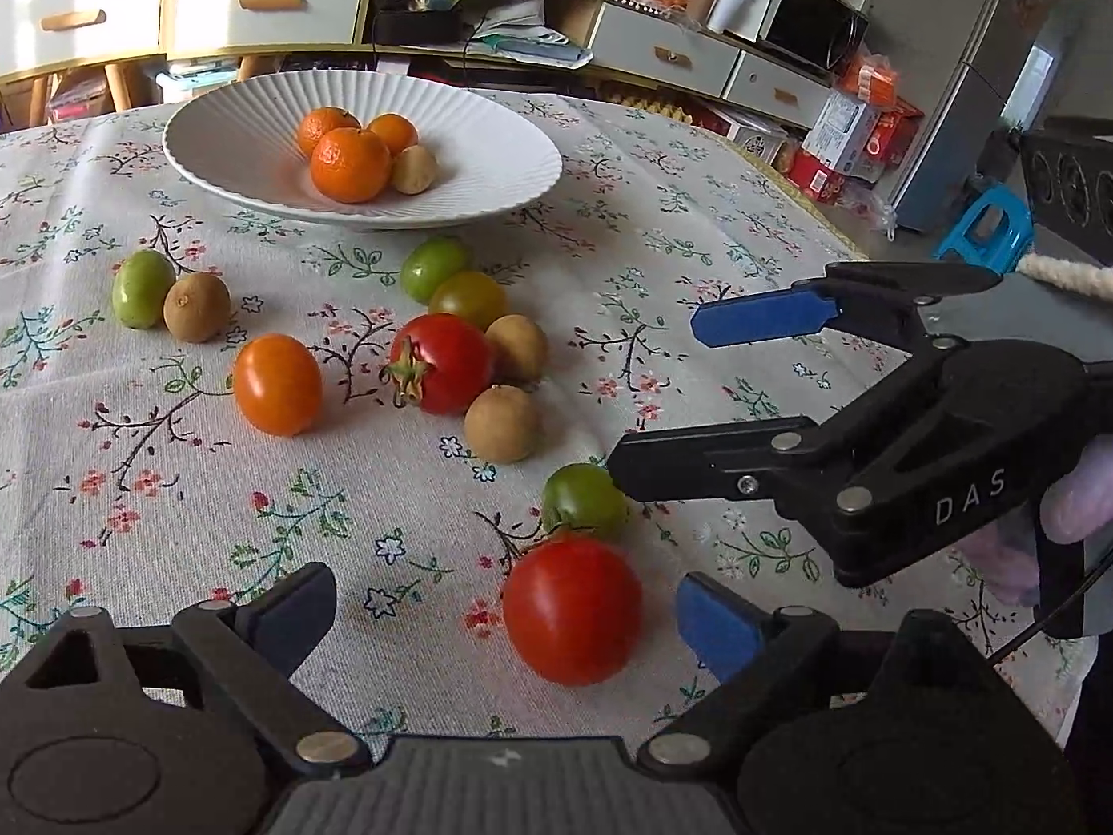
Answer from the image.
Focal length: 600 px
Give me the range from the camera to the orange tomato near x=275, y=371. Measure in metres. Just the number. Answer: 0.176
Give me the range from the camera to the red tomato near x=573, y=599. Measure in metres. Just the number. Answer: 0.141
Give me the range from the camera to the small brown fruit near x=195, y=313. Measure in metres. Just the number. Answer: 0.195
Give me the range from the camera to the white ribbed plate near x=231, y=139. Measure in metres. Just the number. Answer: 0.266
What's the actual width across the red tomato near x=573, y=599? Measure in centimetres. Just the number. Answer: 3.6
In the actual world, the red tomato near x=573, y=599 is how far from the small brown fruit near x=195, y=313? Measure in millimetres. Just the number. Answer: 164
